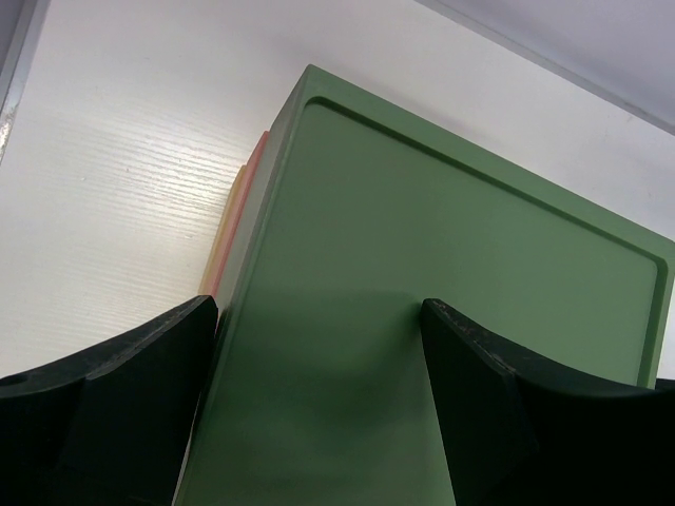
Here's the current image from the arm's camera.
I need to know which of the point at <269, 33> and the point at <204, 425> is farther from the camera.
Probably the point at <269, 33>.

Depth order question: does the point at <105, 478> come after the point at <372, 39> going away from the camera? (Y/N)
N.

Is the separation between the point at <540, 98> and the camera under 29 centimeters? (Y/N)
N.

between the point at <520, 334> and the point at <134, 355> which is further from camera
The point at <520, 334> is the more distant one.

